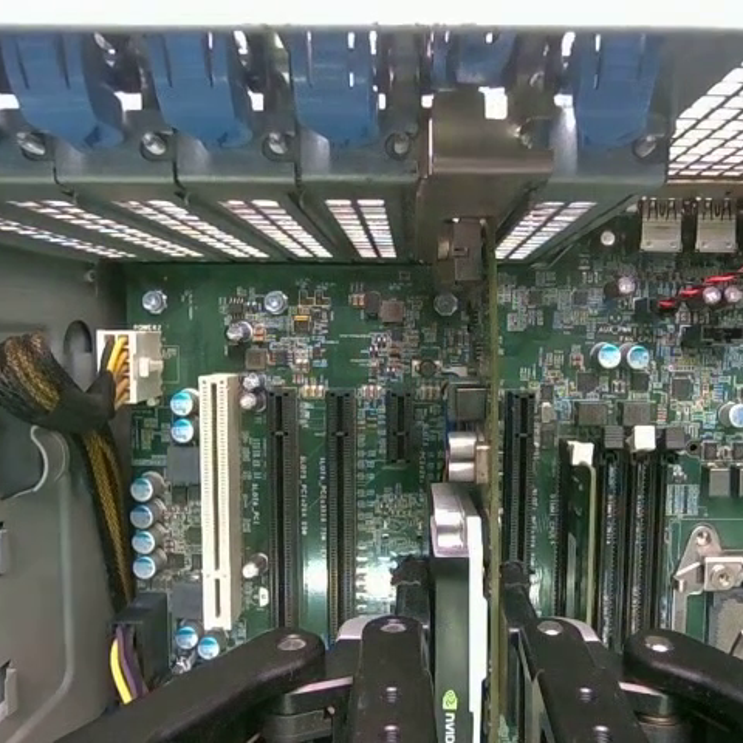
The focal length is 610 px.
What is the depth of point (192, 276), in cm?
20.8
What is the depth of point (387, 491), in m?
0.214
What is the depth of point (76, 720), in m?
0.192
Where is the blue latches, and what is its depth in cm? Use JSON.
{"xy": [195, 78], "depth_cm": 8.5}
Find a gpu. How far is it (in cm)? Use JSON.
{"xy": [460, 573], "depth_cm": 13.1}
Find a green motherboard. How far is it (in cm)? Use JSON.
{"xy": [381, 465], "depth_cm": 21.4}
